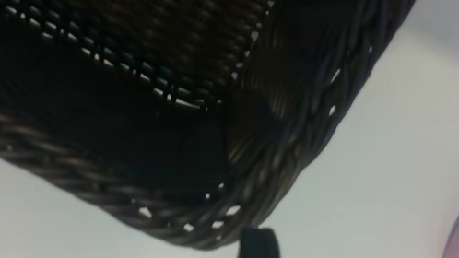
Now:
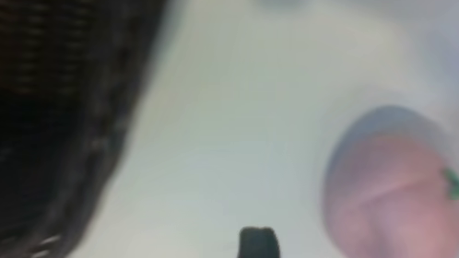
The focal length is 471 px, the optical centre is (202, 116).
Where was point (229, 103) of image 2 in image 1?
[353, 139]
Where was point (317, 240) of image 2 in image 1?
out of view
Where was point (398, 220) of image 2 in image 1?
out of view
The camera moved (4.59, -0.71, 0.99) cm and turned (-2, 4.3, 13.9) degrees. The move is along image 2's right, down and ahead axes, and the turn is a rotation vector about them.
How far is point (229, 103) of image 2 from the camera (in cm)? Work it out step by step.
In image 1: (353, 139)
Lens distortion: small
With the camera's turn undone = (353, 139) rotated by (2, -4.3, -13.9) degrees = (314, 90)
Shift in x = 314 - 229 = 85 px
Pixels from centre = 314 - 202 = 112 px
Depth = (focal length * move right - pixels from centre * move ahead) / shift = (471 * 4.59 - 112 * 0.99) / 85 = (2161.89 - 110.88) / 85 = 2051.01 / 85 = 24.1 cm
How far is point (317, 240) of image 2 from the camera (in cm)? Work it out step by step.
In image 1: out of view, so can't triangulate
Depth by eye: about 25.4 cm
